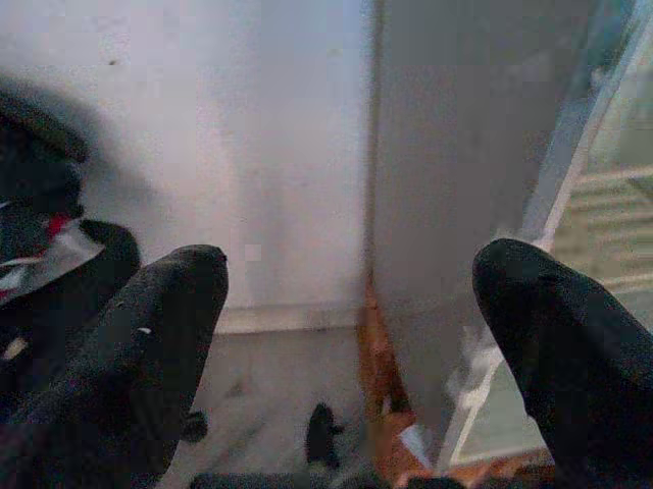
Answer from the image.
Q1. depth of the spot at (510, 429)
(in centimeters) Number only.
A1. 60.3

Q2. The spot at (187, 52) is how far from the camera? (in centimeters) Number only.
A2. 62.6

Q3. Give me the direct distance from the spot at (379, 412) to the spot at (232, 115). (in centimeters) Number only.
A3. 59.4

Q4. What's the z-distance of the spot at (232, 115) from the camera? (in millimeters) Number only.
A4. 696

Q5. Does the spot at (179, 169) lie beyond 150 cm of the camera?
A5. No.

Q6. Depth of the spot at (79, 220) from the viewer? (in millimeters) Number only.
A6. 588

